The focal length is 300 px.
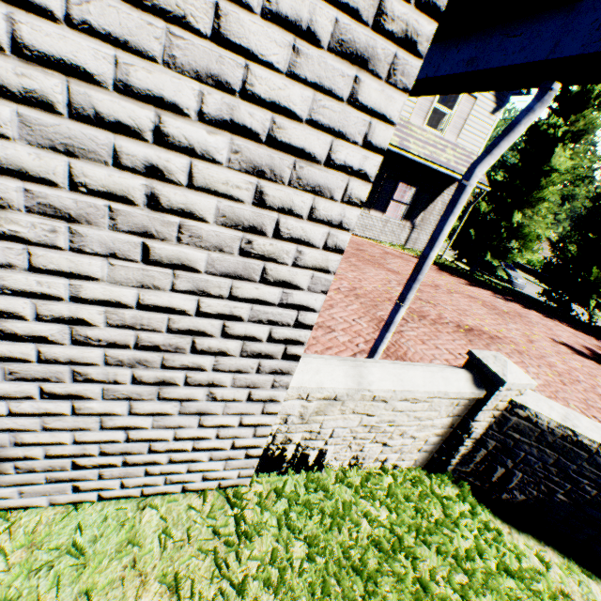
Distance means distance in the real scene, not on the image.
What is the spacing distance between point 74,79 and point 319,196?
0.90m

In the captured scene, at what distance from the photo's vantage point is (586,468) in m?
2.79

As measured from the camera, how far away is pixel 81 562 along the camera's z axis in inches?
70.3

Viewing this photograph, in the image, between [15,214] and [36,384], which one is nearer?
[15,214]

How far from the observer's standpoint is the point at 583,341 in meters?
8.75

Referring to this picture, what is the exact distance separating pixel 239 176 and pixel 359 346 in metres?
3.89

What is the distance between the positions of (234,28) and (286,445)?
8.19 feet

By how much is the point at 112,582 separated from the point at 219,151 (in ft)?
7.99

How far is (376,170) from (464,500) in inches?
140

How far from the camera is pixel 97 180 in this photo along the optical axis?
1.07 meters

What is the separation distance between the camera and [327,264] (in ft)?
4.96

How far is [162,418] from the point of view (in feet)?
5.72

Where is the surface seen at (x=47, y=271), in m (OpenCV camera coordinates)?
(-0.99, -0.11, 1.18)

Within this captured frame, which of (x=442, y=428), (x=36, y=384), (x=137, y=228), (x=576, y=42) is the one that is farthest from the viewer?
(x=442, y=428)

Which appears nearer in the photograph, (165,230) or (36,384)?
(165,230)

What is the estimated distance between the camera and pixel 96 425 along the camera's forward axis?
1639 millimetres

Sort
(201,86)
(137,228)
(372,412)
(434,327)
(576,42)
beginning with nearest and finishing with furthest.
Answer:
(201,86)
(137,228)
(576,42)
(372,412)
(434,327)

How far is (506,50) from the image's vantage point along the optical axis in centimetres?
196

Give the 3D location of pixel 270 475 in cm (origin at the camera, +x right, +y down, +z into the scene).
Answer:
(-25, 148, 254)

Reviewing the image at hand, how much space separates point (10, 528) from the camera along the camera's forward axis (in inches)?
69.7

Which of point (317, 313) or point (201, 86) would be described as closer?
point (201, 86)

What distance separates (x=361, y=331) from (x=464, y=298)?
17.2 feet

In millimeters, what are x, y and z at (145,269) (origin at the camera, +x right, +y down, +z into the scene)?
(-661, -134, 1277)
